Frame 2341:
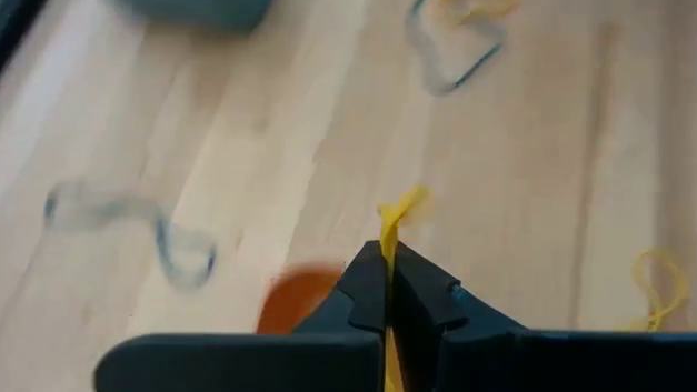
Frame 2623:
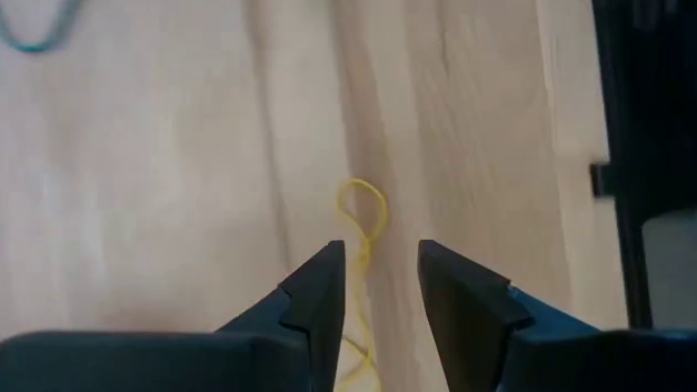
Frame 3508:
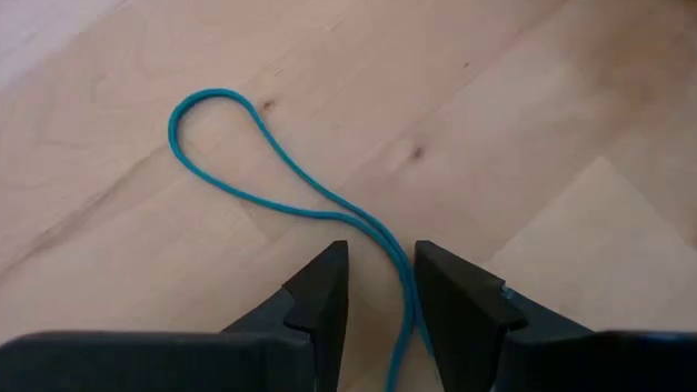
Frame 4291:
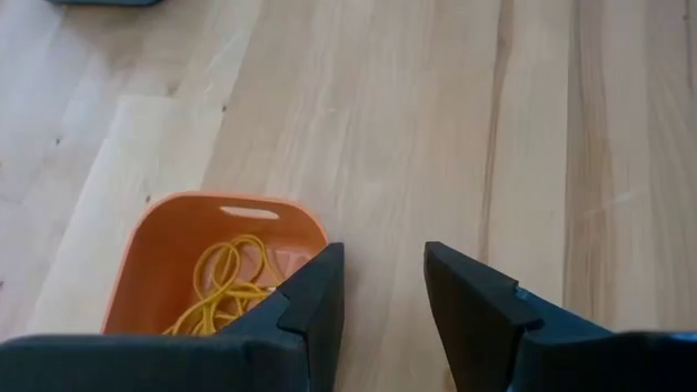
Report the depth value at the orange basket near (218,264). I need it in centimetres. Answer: 22.3 cm from the camera.
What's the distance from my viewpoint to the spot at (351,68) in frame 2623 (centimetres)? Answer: Roughly 21.7 cm from the viewpoint.
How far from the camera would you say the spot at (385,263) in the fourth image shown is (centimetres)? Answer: Depth: 21.8 cm.
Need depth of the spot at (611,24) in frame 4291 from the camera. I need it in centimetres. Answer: Somewhere near 24.8 cm.
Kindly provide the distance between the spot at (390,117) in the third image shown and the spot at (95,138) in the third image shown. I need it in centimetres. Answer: That's roughly 9.4 cm.
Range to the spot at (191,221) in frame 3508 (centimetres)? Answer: Around 10.9 cm.
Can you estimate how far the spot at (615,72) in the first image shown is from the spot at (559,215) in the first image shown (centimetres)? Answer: They're about 12.7 cm apart.
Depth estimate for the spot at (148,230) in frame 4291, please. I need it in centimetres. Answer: Around 18.4 cm.
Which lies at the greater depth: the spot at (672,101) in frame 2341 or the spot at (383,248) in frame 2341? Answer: The spot at (672,101) in frame 2341 is further.
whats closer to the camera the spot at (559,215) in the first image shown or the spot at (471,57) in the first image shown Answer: The spot at (559,215) in the first image shown.
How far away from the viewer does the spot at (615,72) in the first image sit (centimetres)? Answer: Approximately 27.4 cm.
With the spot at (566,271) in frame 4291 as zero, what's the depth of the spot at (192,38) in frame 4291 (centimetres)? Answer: 9.3 cm more distance.
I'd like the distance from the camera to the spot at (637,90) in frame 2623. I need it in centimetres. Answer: It's 25.0 cm away.
